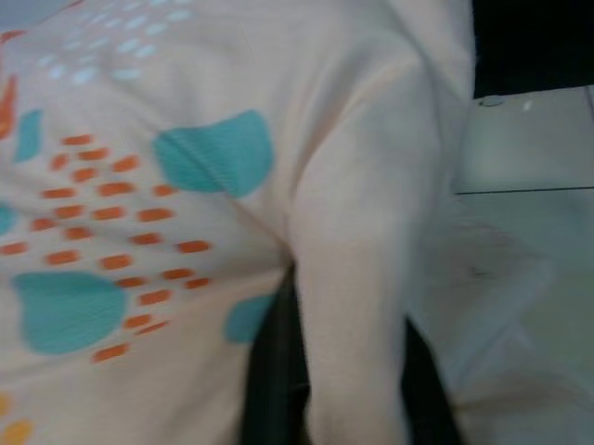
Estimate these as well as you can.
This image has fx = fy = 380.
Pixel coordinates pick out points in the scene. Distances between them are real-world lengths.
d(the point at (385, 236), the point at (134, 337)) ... 7.0 cm.
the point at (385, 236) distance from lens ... 6.8 cm.
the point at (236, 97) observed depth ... 9.8 cm.
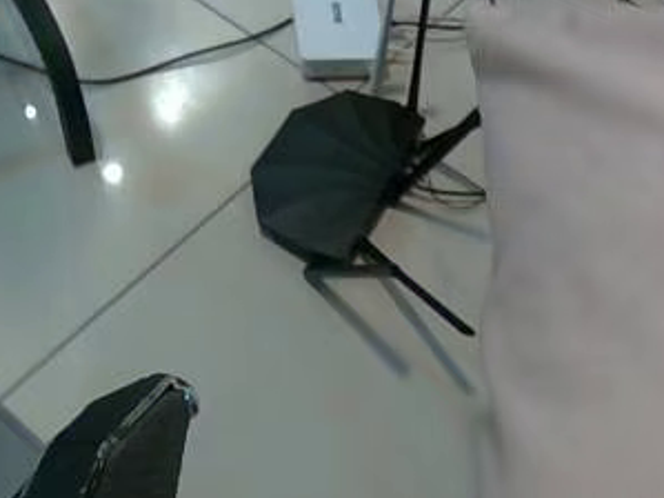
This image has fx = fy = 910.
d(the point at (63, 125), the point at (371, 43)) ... 34.8 cm.
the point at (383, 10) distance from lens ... 110.7 cm.
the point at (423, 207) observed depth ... 96.2 cm.
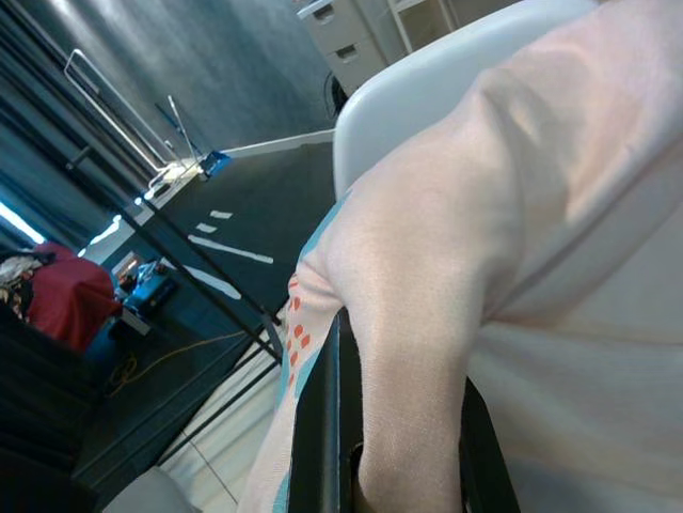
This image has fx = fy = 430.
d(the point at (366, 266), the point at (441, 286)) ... 1.3 cm.
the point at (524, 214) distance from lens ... 10.2 cm.
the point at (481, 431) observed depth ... 6.4 cm.
